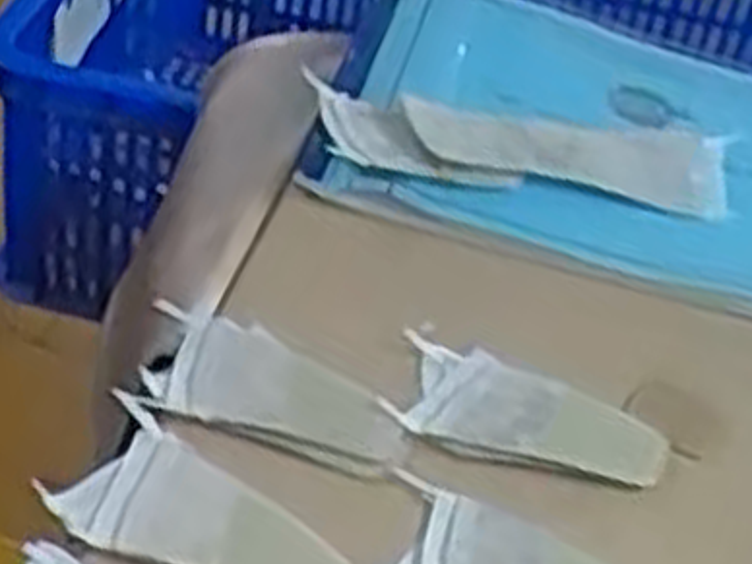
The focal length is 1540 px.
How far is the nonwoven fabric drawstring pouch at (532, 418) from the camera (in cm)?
60.4
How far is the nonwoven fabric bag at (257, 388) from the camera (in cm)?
59.8
